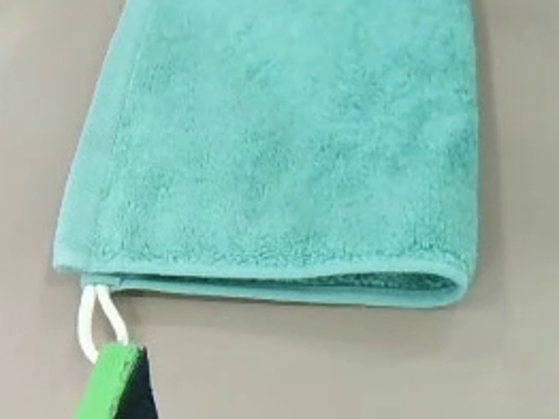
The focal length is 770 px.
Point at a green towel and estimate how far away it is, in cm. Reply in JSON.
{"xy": [276, 148], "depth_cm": 34.2}
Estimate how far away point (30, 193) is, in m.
0.330
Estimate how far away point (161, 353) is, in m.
0.289
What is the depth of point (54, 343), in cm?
29.0
